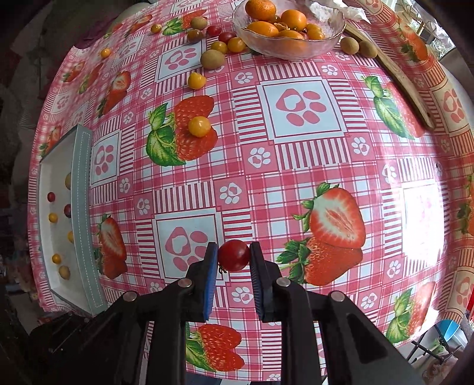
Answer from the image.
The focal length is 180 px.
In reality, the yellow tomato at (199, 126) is 0.8 in wide.
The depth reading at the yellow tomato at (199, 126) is 6.1 in.
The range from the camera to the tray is 7.8 in.
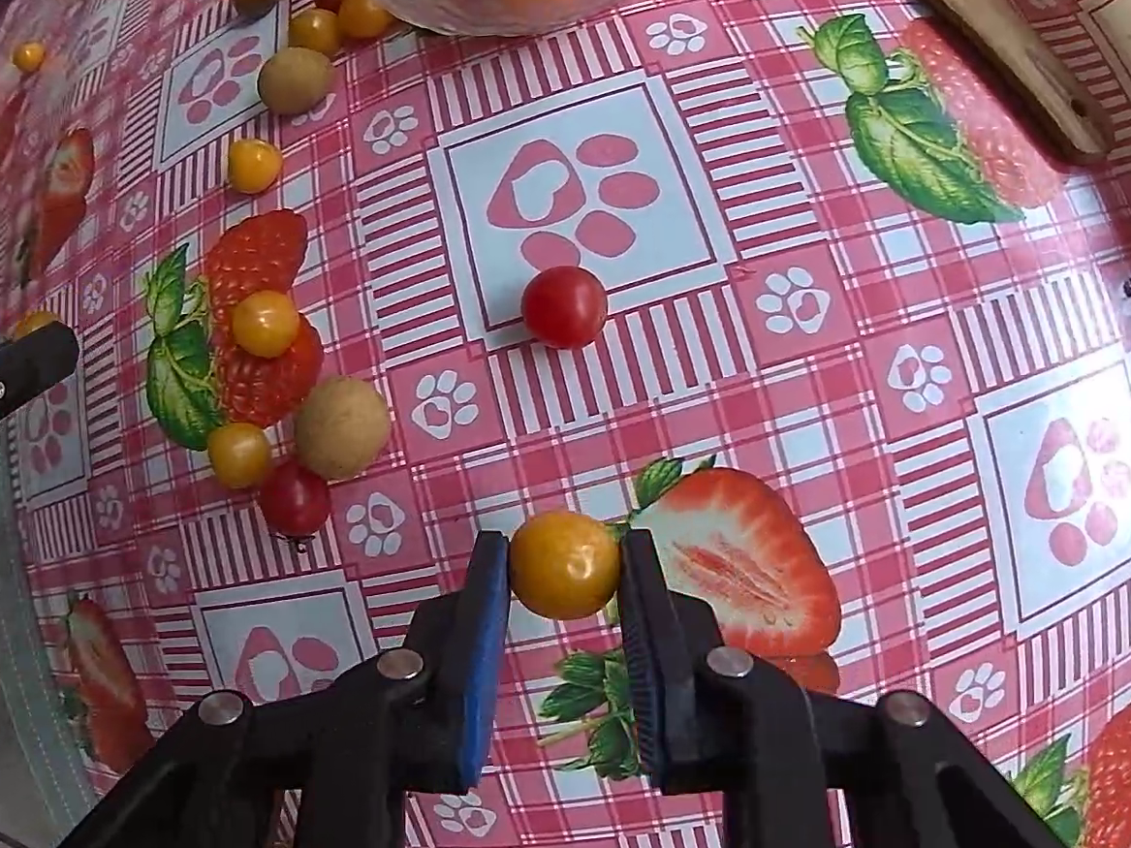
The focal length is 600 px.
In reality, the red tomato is 0.9 in wide.
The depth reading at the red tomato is 5.7 in.
